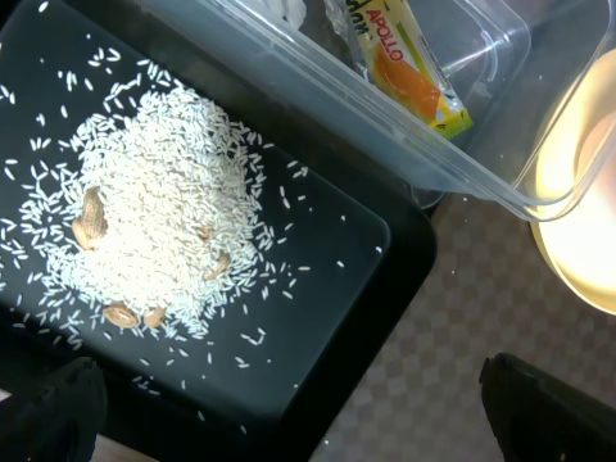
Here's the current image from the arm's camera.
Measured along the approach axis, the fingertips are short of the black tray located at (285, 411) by 11.9 centimetres.
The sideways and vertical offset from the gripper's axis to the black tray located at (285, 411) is 0.3 centimetres left and 14.9 centimetres down.
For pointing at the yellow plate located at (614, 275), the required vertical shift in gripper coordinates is down.
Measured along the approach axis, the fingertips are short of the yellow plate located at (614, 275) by 18.3 centimetres.
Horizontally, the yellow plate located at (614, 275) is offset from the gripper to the right.
